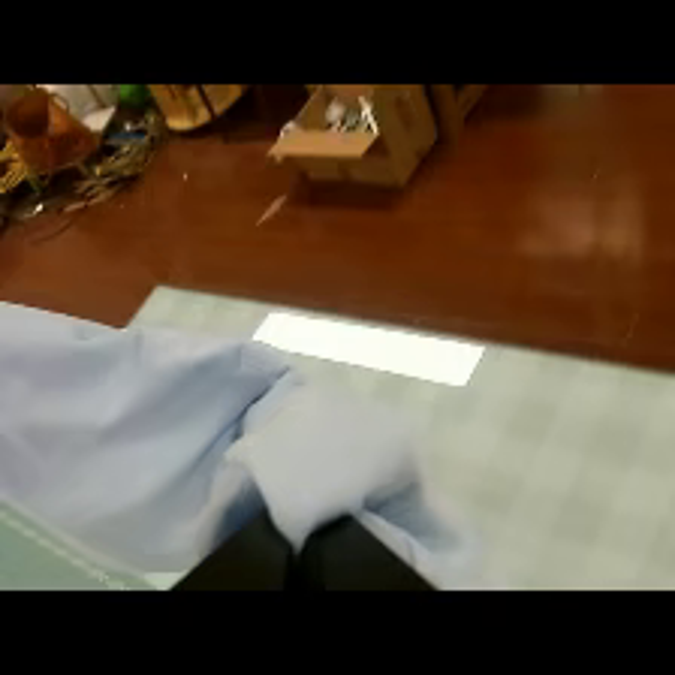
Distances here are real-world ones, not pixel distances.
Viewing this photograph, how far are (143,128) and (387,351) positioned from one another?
93.4 centimetres

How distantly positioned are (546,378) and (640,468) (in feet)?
0.405

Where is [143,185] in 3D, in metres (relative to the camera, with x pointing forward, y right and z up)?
(1.308, -0.284, 0.361)

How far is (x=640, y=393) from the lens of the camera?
0.618 m

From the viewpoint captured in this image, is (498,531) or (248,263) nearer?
(498,531)

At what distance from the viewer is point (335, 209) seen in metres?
1.003

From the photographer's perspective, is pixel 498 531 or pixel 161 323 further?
pixel 161 323

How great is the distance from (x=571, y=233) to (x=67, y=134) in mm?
1055

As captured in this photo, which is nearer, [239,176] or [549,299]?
[549,299]

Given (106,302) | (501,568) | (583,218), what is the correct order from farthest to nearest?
(106,302) > (583,218) > (501,568)

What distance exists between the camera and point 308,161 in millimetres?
1052

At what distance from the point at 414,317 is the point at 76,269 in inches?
26.47

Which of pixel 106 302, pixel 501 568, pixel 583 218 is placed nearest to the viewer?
pixel 501 568

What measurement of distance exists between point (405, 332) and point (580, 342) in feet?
0.621

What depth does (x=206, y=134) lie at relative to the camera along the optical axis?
133.3 centimetres

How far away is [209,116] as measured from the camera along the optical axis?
1.336 meters

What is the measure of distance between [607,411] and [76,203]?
3.637 feet

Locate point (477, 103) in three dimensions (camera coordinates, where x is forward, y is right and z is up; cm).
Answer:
(100.9, 26.8, 39.7)

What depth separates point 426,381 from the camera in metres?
0.730

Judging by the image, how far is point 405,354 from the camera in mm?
770

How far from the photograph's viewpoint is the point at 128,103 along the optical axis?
149.0 centimetres

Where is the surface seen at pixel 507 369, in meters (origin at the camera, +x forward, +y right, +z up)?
(0.693, 0.215, 0.007)

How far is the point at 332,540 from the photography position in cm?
15.8
